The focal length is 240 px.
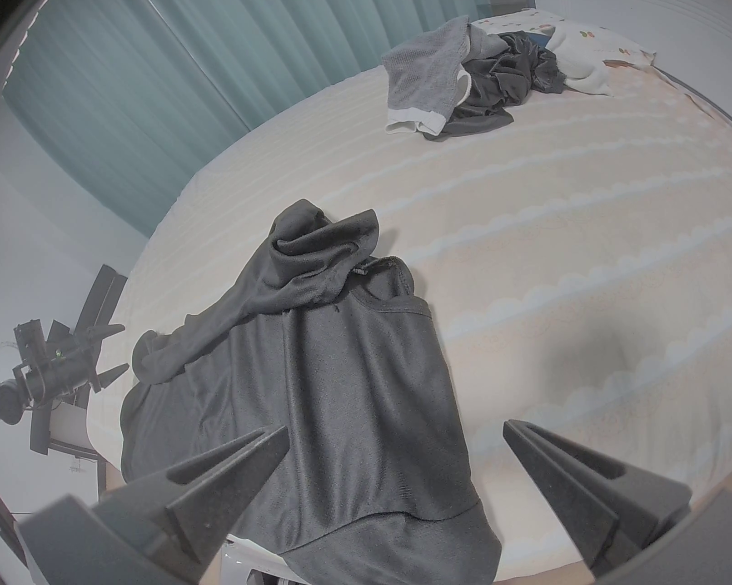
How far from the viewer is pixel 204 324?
277 mm

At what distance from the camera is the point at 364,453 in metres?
0.13

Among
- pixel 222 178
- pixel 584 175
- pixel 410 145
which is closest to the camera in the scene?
pixel 584 175

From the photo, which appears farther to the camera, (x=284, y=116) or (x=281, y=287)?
(x=284, y=116)

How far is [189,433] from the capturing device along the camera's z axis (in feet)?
0.68

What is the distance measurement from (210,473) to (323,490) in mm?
115

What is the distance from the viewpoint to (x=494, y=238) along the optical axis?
0.583 feet

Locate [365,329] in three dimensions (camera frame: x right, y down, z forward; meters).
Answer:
(0.000, 0.028, 0.177)

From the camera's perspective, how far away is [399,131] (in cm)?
33.9

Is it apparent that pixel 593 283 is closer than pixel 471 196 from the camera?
Yes

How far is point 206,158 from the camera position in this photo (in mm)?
1432

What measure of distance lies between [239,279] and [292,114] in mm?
883

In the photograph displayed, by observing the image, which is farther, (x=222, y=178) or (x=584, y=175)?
(x=222, y=178)

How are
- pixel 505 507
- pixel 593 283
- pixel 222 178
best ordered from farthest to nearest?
1. pixel 222 178
2. pixel 593 283
3. pixel 505 507

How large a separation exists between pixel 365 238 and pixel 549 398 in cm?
18.2

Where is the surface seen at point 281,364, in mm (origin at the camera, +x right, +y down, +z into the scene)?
(-76, 63, 199)

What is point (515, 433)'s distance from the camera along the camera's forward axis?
0.07m

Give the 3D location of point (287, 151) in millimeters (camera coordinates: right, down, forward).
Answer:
(-192, -337, 514)

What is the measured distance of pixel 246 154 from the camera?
734 mm

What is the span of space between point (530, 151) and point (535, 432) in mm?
293

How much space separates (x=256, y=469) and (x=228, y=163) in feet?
3.55

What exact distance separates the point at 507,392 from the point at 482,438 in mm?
32

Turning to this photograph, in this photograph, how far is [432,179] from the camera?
0.807ft
